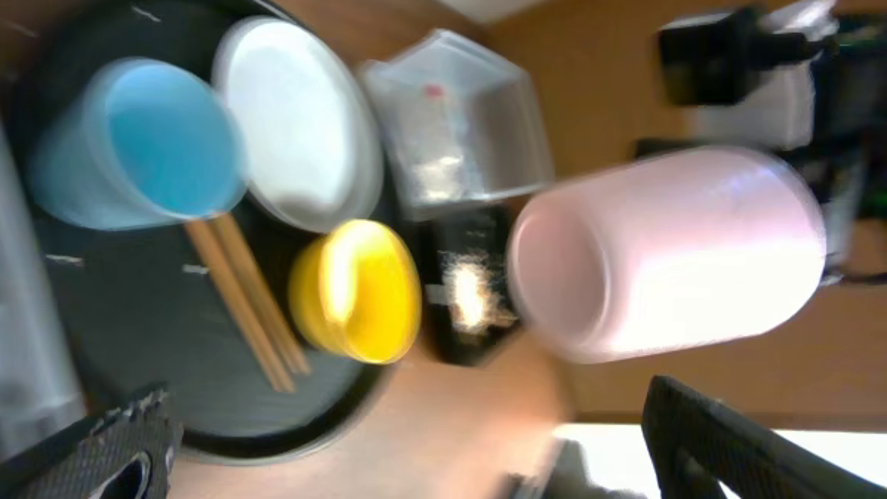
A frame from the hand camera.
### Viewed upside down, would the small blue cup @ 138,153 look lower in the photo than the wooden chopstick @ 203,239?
yes

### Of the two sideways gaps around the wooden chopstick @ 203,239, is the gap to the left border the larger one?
no

